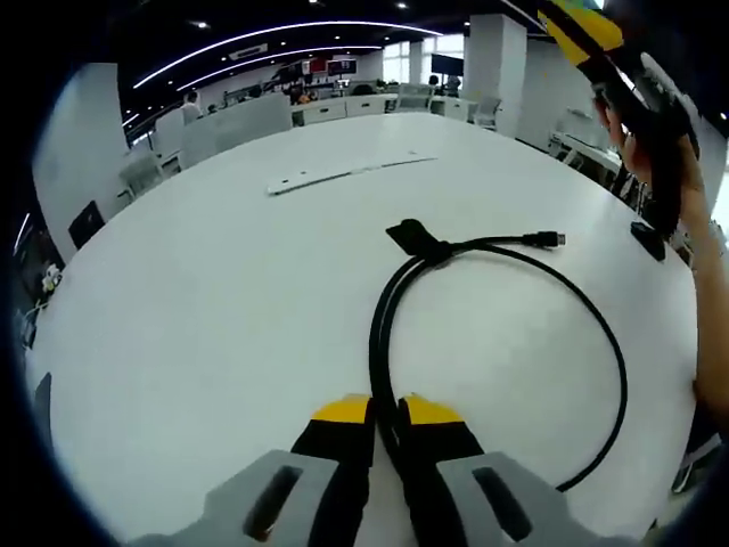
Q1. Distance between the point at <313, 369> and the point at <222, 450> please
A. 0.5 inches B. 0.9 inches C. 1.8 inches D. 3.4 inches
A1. D. 3.4 inches

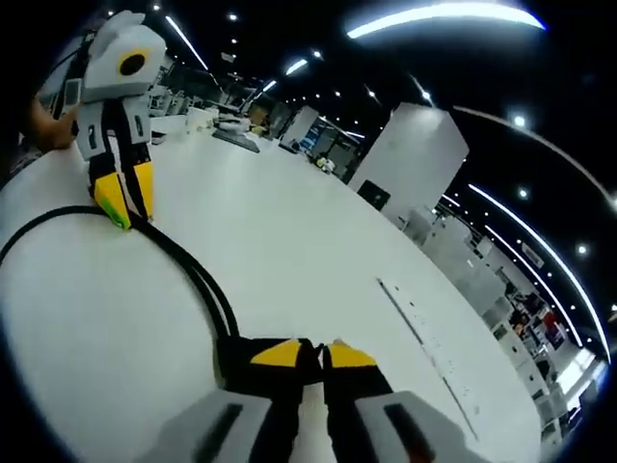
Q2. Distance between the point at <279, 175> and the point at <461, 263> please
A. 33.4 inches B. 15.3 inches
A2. A. 33.4 inches

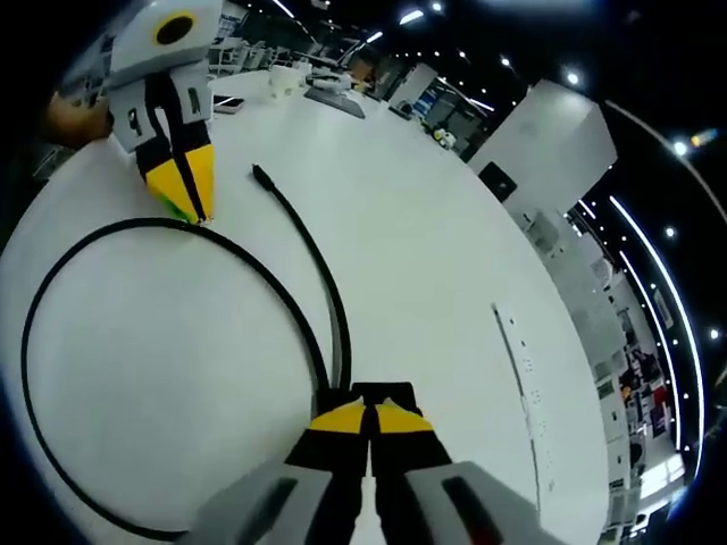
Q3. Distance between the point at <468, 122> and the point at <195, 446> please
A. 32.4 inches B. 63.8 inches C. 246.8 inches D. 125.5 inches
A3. C. 246.8 inches

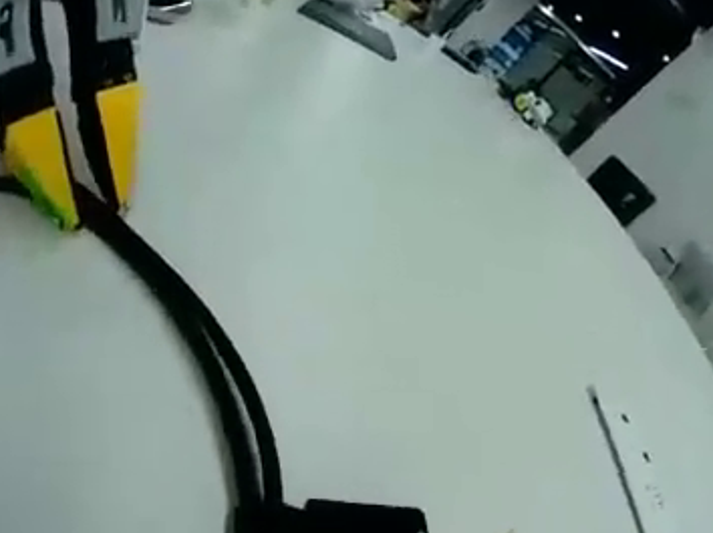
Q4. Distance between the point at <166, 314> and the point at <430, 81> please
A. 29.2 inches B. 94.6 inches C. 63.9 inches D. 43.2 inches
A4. A. 29.2 inches

